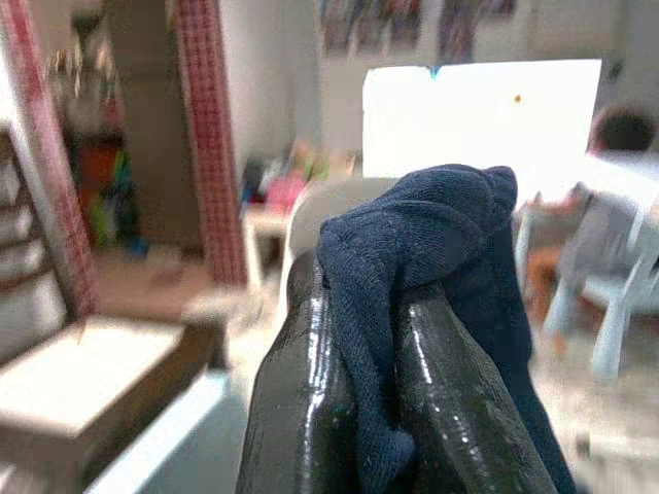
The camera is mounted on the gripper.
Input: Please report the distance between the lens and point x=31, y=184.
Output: Around 955 millimetres.
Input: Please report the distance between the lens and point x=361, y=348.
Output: Around 62 millimetres.
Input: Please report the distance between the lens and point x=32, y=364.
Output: Around 825 millimetres.
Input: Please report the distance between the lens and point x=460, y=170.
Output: Around 92 millimetres.
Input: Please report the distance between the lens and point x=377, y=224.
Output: Around 77 millimetres.
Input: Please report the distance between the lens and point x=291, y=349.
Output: Around 62 millimetres.
